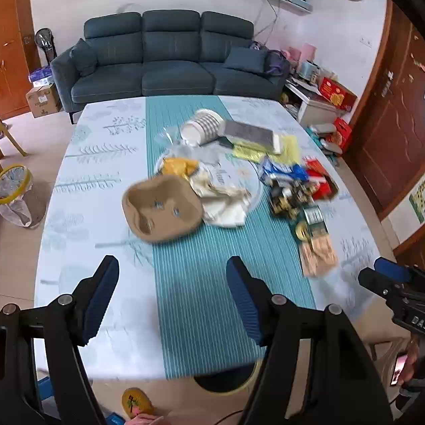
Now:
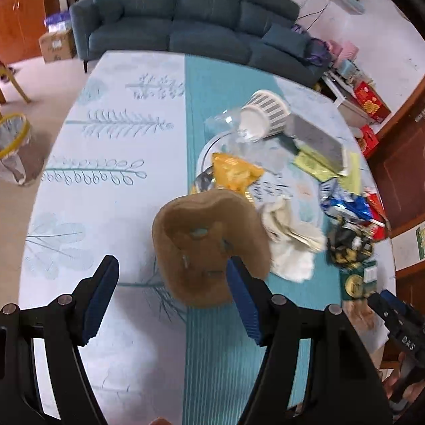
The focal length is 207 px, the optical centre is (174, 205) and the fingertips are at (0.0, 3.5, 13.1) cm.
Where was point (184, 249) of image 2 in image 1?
[147, 217]
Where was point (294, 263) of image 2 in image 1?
[229, 215]
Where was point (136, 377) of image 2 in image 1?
[120, 313]
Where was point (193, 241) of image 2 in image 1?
[153, 212]
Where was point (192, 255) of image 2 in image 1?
[153, 220]
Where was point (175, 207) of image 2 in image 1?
[134, 188]
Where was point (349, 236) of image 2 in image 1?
[280, 190]
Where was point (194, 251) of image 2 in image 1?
[155, 218]
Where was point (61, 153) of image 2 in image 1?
[64, 176]
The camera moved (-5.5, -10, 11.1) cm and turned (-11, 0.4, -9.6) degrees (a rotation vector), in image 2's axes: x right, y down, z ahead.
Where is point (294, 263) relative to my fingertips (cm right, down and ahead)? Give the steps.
Same point in image 1: (229, 215)
Lens distortion: too large to triangulate
Depth by eye ~ 20.9 cm
Right of the camera ~ 14.4 cm
Down from the camera ~ 6.9 cm
From the fingertips = (right, down, depth) - fingertips = (14.4, 6.9, 20.9) - (0.0, 3.5, 13.1) = (14.4, 3.4, 7.8) cm
Between the fingers? no
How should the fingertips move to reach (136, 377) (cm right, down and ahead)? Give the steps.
Same point in image 1: (120, 313)
Lens distortion: too large to triangulate
Depth by eye ~ 16.2 cm
Right of the camera ~ -4.1 cm
Down from the camera ~ 18.7 cm
From the fingertips = (right, down, depth) - fingertips = (-4.1, 18.7, 16.2) - (0.0, 3.5, 13.1) = (-4.1, 15.2, 3.1) cm
Between the fingers? no
